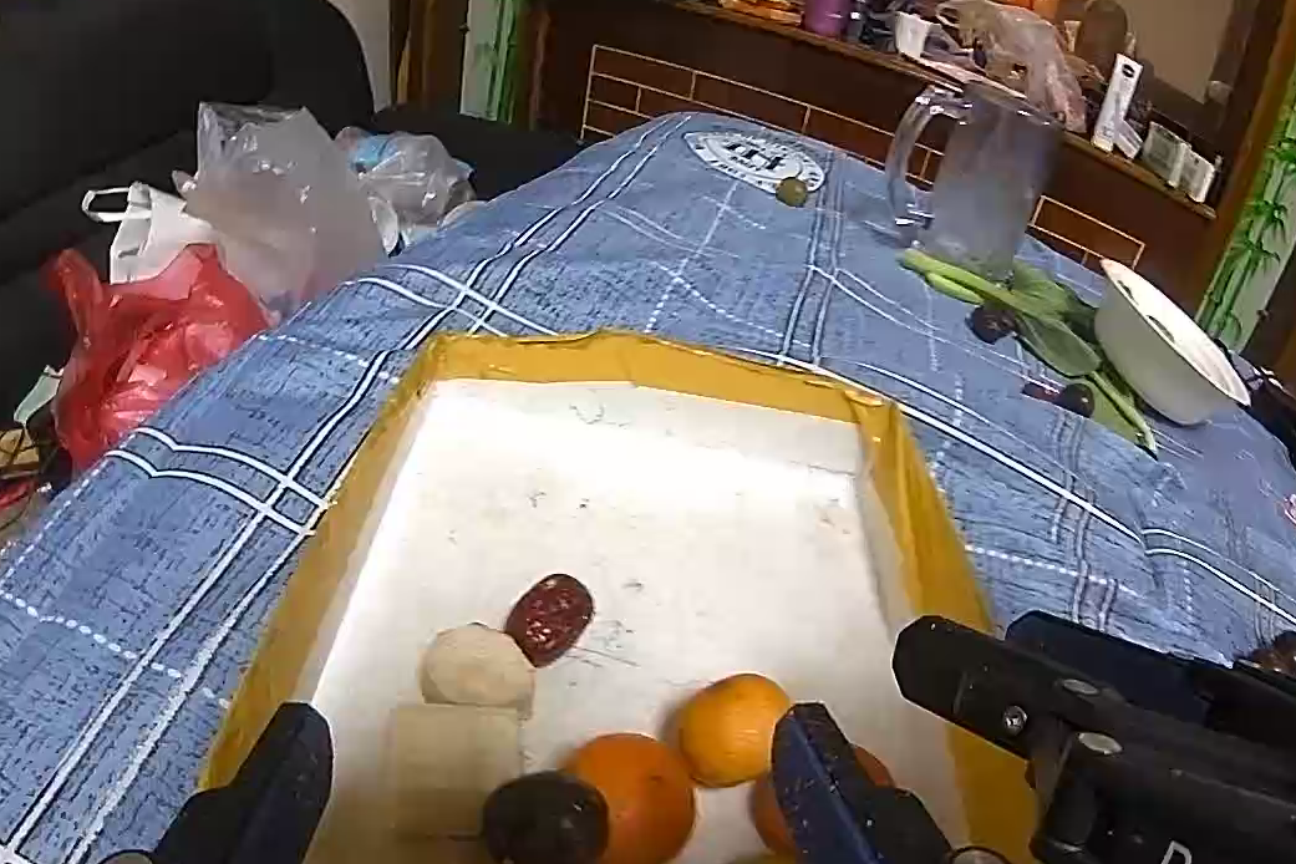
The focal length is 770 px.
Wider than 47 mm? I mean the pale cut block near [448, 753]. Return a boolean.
false
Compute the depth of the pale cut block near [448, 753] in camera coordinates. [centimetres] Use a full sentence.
In camera coordinates, the pale cut block near [448, 753] has a depth of 16.5 cm.
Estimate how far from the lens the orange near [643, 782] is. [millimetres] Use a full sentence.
The orange near [643, 782] lies at roughly 169 mm from the camera.
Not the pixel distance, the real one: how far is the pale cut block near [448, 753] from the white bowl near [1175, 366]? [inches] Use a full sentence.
The straight-line distance between the pale cut block near [448, 753] and the white bowl near [1175, 366] is 19.4 in.
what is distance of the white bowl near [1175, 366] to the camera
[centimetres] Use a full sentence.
From the viewpoint of this photo, the white bowl near [1175, 366] is 36.5 cm away.
